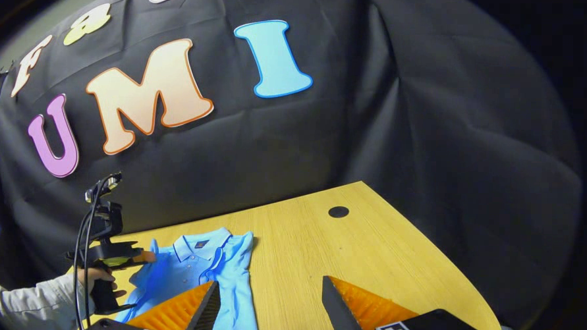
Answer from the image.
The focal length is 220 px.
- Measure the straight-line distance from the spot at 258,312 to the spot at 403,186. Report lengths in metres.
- around 0.758 metres
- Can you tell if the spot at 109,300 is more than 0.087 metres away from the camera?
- yes
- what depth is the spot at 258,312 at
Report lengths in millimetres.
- around 273 millimetres
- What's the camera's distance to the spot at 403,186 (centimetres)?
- around 79.3 centimetres
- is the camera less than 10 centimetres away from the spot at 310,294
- no
